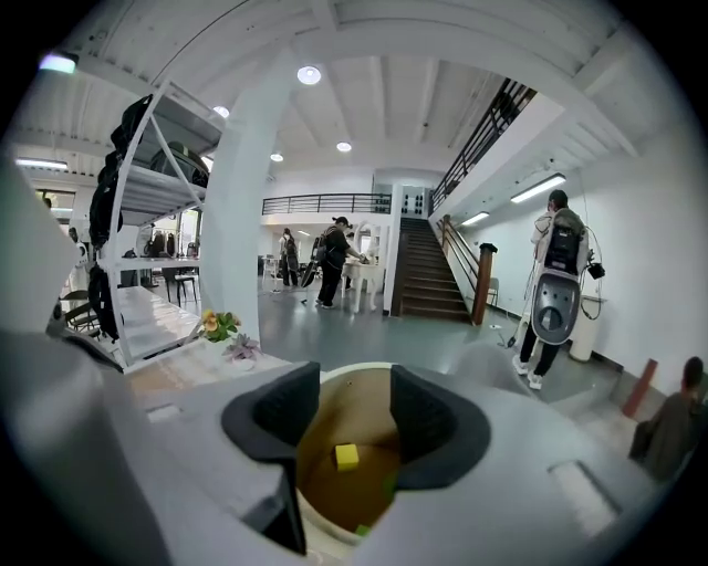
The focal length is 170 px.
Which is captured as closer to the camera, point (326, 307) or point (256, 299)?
point (256, 299)

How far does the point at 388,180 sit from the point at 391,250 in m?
4.388

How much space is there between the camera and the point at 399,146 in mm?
4725

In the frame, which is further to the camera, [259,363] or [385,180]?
[385,180]

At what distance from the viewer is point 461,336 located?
6.156ft

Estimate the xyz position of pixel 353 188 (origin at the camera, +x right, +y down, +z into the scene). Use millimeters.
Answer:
(-113, -3463, 5628)

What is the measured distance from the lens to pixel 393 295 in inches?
98.27

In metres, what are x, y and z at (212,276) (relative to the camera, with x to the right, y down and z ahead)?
(-0.705, -0.029, 0.669)

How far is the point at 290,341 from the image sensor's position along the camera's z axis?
1595 millimetres

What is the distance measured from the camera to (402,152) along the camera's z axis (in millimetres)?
4779

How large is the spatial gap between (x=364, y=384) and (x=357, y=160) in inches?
267.08

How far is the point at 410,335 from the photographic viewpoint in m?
1.905

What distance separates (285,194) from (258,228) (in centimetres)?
650.0

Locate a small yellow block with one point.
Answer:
(347, 456)

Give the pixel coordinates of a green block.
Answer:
(387, 486)

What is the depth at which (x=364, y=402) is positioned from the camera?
0.180 meters

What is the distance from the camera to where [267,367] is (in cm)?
40.1

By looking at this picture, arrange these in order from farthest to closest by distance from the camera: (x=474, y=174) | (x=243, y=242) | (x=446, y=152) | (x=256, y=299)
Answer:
(x=446, y=152) → (x=474, y=174) → (x=256, y=299) → (x=243, y=242)

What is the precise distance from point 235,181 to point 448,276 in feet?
11.956
